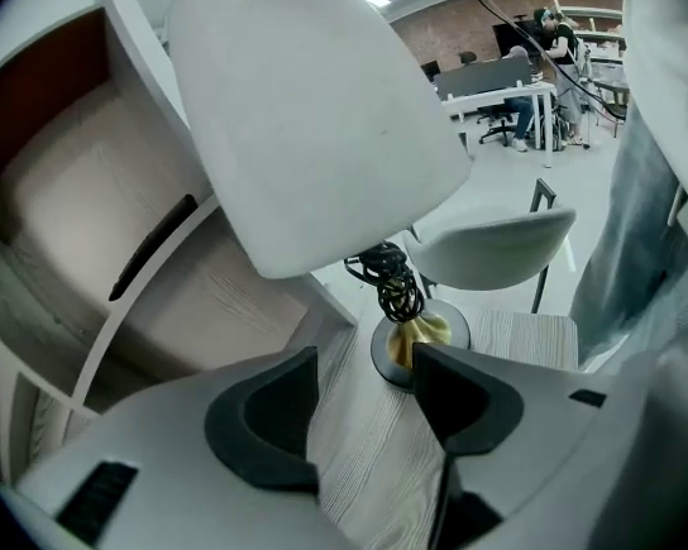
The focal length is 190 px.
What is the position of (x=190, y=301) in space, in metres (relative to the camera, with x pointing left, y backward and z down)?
(0.238, -0.256, 0.045)

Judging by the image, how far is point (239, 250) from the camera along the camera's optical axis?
30.0cm

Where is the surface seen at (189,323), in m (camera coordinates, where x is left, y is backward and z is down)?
(0.242, -0.257, 0.079)

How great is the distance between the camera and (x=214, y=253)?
272mm

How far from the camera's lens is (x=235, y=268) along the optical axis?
30.0cm

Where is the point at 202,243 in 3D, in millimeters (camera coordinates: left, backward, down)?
(217, -257, -44)

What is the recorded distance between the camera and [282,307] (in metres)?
0.38

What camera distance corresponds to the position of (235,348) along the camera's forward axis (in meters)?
0.31

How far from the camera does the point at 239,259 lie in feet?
0.99

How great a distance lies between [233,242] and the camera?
28.9 centimetres

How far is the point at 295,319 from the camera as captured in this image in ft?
1.31

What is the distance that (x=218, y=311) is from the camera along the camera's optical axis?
11.34 inches

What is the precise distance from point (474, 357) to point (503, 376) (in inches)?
0.62

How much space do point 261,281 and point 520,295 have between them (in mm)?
1187
